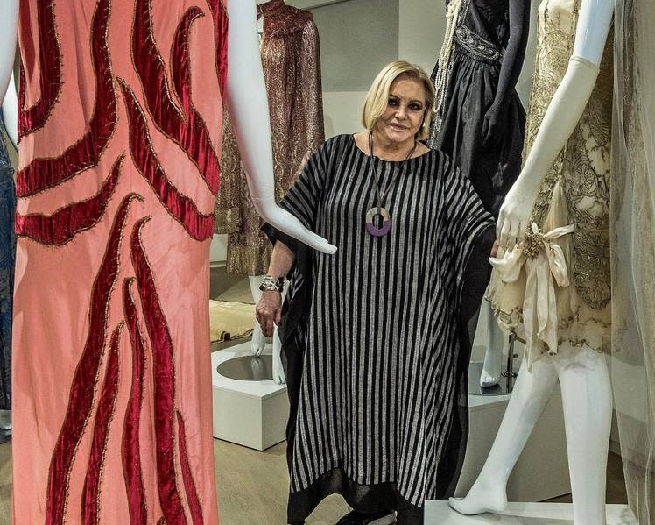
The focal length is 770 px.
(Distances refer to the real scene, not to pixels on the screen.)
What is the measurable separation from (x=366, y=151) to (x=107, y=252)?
3.91 feet

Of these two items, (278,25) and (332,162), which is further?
(278,25)

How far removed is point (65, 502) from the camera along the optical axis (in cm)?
122

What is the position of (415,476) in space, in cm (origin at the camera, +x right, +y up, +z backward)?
(25, -62, -229)

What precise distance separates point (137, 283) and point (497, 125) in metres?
1.68

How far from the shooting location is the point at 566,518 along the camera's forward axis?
92.3 inches

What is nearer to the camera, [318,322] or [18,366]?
[18,366]

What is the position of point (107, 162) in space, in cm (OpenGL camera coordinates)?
(-34, 15, -118)

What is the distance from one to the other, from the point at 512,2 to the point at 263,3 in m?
1.33

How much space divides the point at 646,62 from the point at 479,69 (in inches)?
35.9

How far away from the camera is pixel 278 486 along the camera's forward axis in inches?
114

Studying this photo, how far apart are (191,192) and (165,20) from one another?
0.28 m

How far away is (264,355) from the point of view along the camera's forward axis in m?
3.79

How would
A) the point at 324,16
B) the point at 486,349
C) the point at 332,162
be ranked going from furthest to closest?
the point at 324,16 > the point at 486,349 > the point at 332,162

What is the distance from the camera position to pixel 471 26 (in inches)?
103

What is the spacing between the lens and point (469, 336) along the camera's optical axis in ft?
7.77

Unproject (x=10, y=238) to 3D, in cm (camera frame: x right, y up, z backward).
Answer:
(-126, 9, -303)

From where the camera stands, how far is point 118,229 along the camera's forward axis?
3.93 ft

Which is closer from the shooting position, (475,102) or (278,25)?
(475,102)

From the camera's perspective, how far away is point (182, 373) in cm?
130

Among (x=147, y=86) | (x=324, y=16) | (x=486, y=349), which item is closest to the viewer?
(x=147, y=86)

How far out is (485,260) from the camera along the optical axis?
215 cm

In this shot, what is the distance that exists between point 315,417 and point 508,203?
36.9 inches
